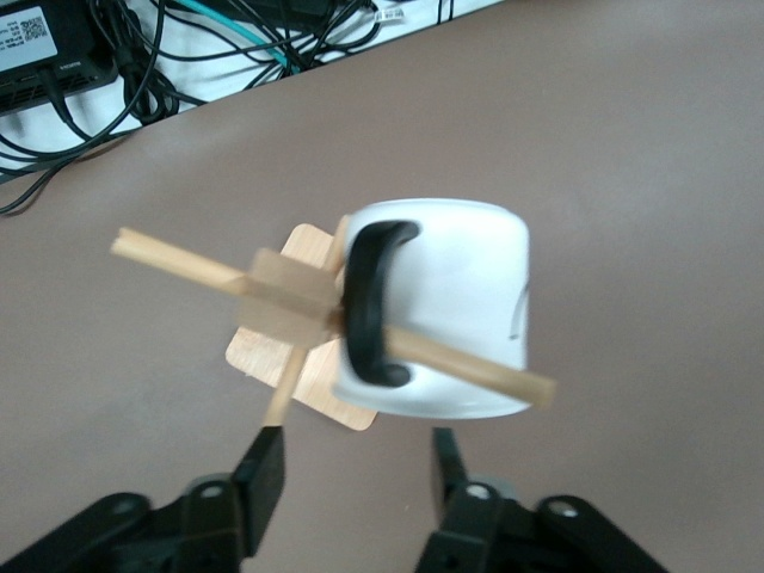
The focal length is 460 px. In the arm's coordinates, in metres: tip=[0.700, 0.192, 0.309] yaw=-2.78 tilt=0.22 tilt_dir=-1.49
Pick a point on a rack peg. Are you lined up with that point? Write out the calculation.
Rack peg: at (460, 361)
Where the gripper would land: (358, 390)
Error right in the image ≈ 0.034 m
Error up in the image ≈ 0.037 m
Image right, in the arm's axes = (cos(yaw), sin(yaw)) = (cos(-2.78), sin(-2.78)) = (-0.935, -0.354)
Image up, in the arm's axes = (-sin(yaw), cos(yaw)) = (0.354, -0.935)
Move = error right × image right + error up × image up = 0.034 × (-0.935, -0.354) + 0.037 × (0.354, -0.935) = (-0.019, -0.047) m
Target = tip + move = (0.700, 0.192) + (-0.019, -0.047) = (0.681, 0.145) m
Length of the move = √((-0.019)² + (-0.047)²) = 0.051 m
Lined up (within 0.02 m)? 0.051 ≥ 0.02, so no
